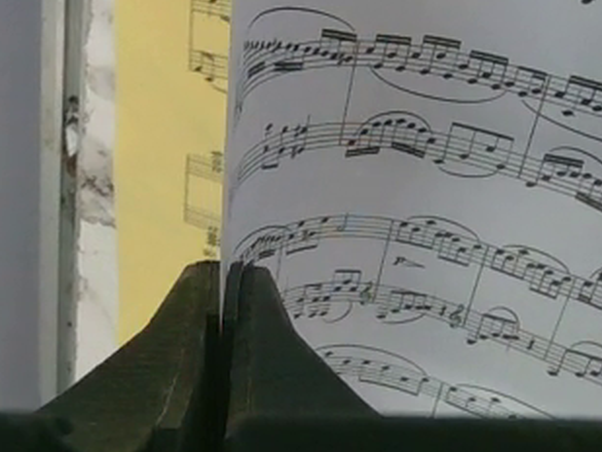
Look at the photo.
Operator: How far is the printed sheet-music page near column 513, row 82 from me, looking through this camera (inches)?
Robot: 6.8 inches
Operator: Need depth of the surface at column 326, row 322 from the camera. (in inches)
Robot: 8.0 inches
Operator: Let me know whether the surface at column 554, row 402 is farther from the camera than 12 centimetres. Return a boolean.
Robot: True
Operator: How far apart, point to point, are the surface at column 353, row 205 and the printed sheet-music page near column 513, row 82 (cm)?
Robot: 4.8 centimetres
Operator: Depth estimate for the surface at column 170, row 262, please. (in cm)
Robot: 25.1 centimetres
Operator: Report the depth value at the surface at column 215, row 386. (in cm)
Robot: 9.0 centimetres
